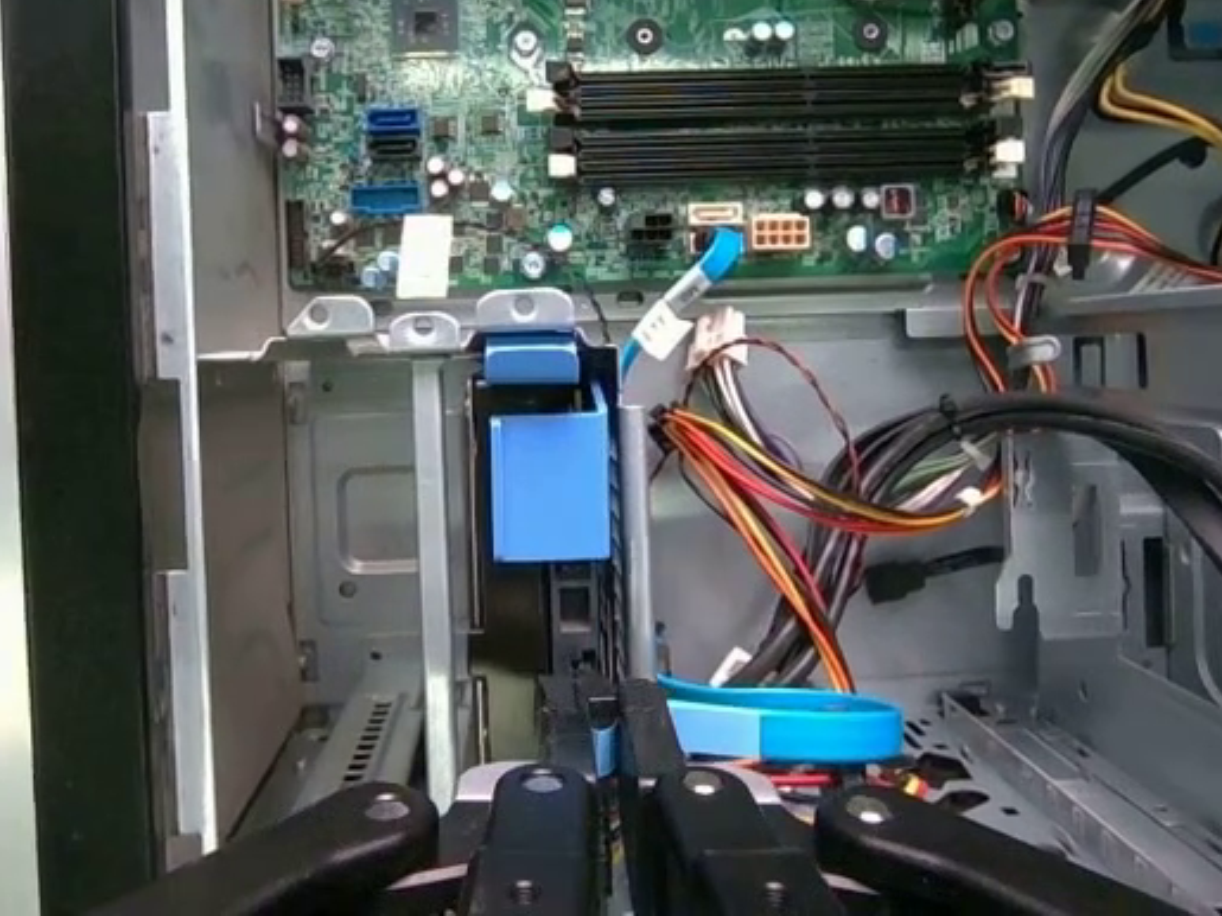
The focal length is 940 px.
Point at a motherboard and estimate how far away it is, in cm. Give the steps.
Position in the image: (577, 36)
Edges: (278, 35), (1018, 21)
Size in pixels = √((1018 - 278)² + (35 - 21)²) = 740 px
Actual size ≈ 24.4 cm
Depth = focal length · actual size / size in pixels = 940 · 24.4 / 740 = 31.0 cm
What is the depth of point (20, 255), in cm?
14.9
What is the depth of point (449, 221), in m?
0.251
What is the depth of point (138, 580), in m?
0.150
